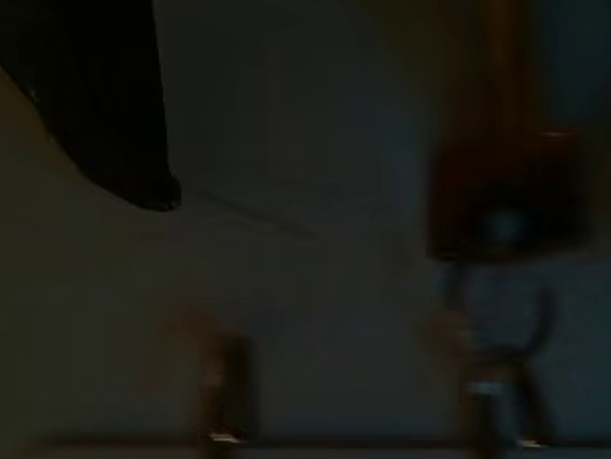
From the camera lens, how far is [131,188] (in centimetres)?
9.7

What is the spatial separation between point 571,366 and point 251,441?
5.4cm

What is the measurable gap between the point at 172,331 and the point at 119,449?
0.018 m

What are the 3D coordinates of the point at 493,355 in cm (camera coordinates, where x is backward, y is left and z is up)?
(-12.5, -3.0, -2.0)

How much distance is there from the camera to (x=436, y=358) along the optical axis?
0.402 feet

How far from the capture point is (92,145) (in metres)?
0.090

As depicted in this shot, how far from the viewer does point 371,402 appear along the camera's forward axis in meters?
0.119

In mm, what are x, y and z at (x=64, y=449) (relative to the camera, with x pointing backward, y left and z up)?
(-108, 33, -30)

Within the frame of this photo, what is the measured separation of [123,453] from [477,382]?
0.054 meters

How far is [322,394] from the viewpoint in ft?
0.385

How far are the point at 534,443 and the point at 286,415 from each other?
40 millimetres

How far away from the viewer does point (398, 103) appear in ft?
0.414

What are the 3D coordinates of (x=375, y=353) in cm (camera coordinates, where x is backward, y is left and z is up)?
(-12.0, -1.1, -1.9)

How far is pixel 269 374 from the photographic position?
11.6 centimetres

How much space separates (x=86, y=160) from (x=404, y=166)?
51 mm

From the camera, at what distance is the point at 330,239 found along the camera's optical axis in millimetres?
121

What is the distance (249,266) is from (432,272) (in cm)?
2.9

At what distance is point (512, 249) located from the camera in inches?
4.97
